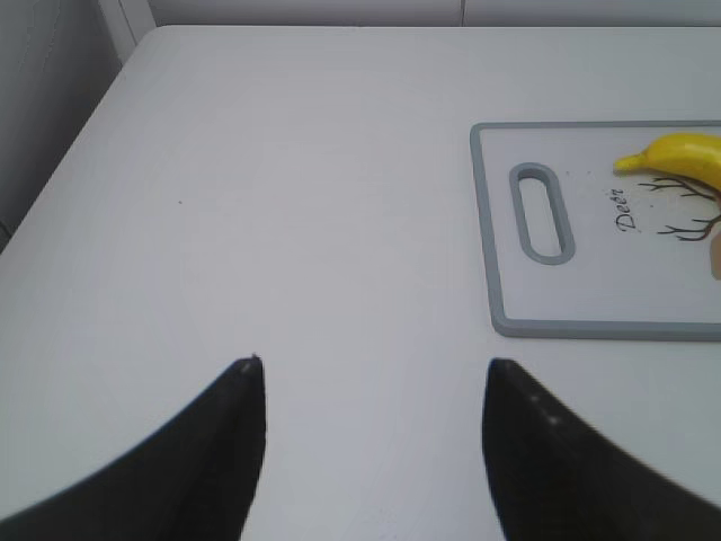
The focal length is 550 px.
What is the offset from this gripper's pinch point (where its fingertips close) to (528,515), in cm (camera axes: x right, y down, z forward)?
(2.5, 1.1, -2.7)

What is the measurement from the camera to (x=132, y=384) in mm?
363

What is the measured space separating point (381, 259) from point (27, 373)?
0.254 metres

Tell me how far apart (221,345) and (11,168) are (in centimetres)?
30.7

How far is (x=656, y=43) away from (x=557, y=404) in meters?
0.626

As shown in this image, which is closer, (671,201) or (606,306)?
(606,306)

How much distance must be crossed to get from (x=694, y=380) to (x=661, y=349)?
0.084ft

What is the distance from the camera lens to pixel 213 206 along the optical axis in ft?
1.541

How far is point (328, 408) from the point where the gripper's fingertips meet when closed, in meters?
0.238

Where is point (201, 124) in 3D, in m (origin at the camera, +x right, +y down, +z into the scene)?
(-0.160, -0.128, 0.545)

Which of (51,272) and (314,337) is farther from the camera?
(51,272)

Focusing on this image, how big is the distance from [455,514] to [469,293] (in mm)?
151

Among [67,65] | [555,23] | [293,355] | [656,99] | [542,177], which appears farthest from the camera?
[555,23]

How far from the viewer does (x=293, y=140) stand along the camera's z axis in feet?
1.716

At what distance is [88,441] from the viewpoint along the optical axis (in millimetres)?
339

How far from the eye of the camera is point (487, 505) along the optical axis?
1.009 feet

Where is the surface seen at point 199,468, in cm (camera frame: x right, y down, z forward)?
(-2.3, 3.0, 7.8)

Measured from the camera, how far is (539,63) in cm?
58.6

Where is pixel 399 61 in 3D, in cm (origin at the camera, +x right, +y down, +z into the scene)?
(3.9, -21.0, 60.2)

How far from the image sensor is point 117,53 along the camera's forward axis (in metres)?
0.707

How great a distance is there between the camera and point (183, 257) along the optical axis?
0.433m

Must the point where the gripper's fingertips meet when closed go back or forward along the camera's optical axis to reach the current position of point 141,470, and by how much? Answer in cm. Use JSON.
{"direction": "back", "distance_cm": 4.5}

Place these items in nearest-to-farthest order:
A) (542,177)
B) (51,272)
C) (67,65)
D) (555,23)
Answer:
(51,272), (542,177), (67,65), (555,23)

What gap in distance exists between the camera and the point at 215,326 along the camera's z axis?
390 mm

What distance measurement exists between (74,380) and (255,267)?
0.141 metres

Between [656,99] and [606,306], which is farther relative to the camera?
[656,99]

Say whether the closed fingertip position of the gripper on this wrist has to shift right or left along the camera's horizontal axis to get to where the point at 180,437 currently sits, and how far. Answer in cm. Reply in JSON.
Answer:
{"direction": "left", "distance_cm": 3.0}
